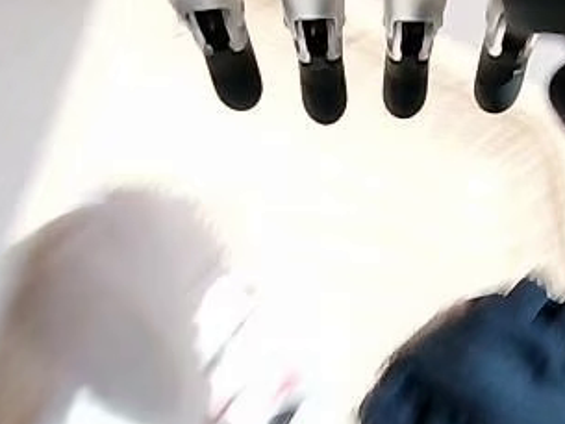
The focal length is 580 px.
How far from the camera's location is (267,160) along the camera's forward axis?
1.151 ft

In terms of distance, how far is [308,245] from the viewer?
33.6 centimetres

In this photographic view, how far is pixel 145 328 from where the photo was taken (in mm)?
247

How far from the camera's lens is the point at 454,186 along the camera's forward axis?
1.279 ft

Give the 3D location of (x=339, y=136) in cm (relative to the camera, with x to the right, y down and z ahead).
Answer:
(3.8, -4.9, 37.9)

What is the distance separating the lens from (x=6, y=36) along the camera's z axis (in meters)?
0.40

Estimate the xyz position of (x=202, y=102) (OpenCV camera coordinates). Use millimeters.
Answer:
(-45, -63, 350)

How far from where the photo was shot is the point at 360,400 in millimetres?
303

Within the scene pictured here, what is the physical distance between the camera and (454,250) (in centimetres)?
36.9

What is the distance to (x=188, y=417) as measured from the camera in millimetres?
239

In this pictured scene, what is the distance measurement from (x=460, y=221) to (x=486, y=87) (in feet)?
0.74

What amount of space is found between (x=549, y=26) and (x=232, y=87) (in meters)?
0.10

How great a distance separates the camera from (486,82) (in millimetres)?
166

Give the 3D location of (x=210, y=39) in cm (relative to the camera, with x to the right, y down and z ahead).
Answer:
(-1.6, -3.9, 13.8)
